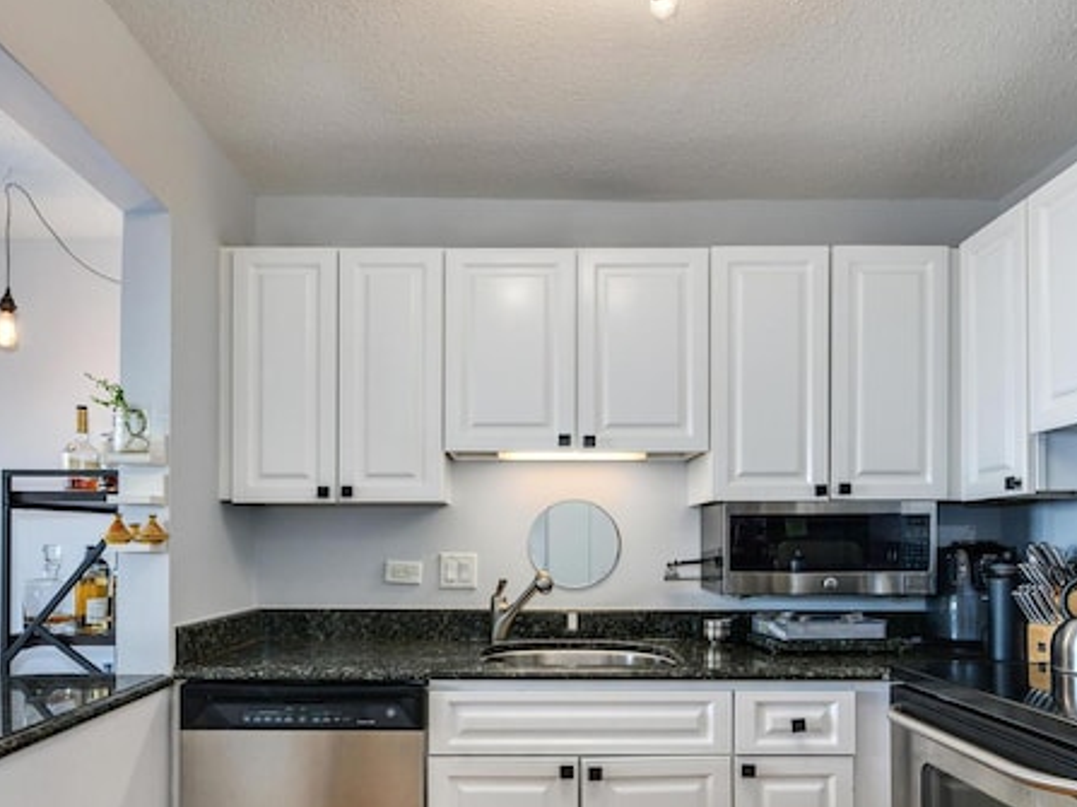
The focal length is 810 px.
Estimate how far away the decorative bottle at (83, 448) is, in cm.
265.4
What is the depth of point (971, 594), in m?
2.455
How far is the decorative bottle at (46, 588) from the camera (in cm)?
271.7
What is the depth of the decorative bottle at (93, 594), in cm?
259.2
